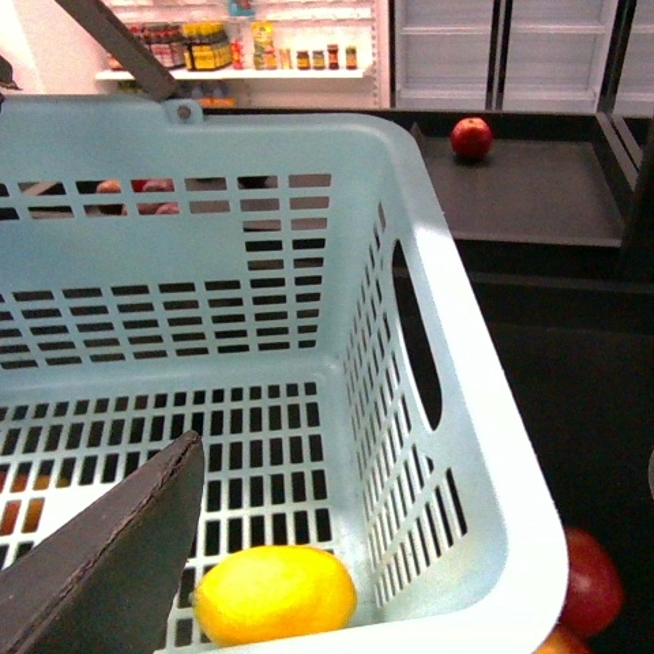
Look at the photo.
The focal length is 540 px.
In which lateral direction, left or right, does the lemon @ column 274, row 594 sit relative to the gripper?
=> left
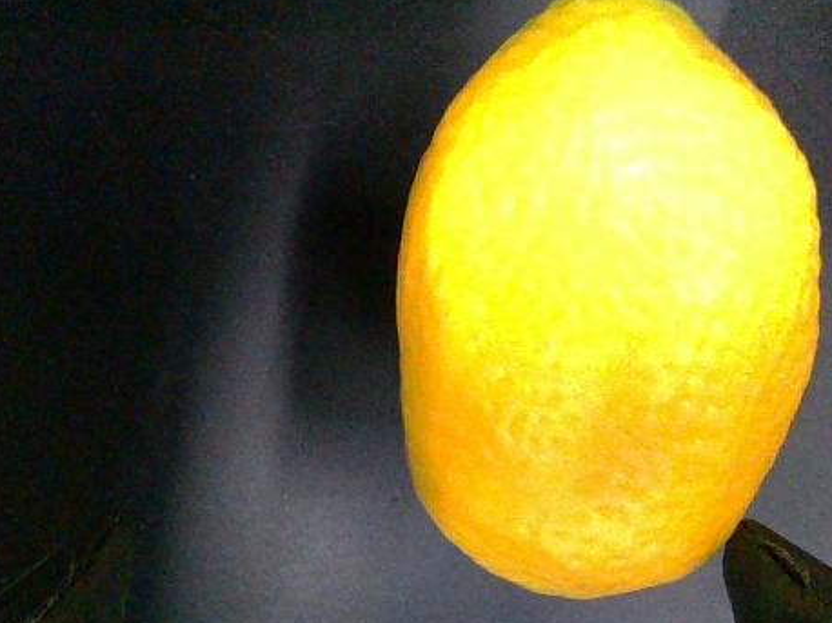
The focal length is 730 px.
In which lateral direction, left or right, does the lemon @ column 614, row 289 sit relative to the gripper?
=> right
